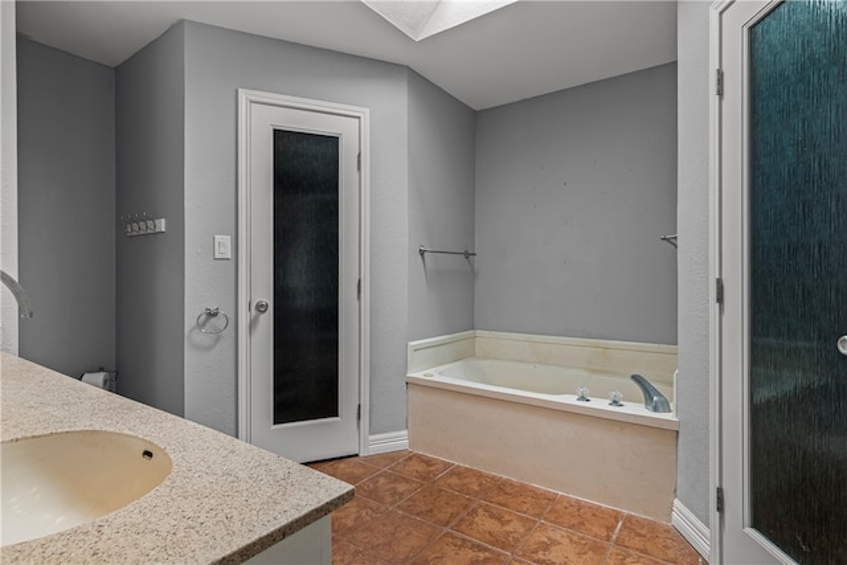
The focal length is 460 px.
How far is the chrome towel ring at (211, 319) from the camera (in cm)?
244.0
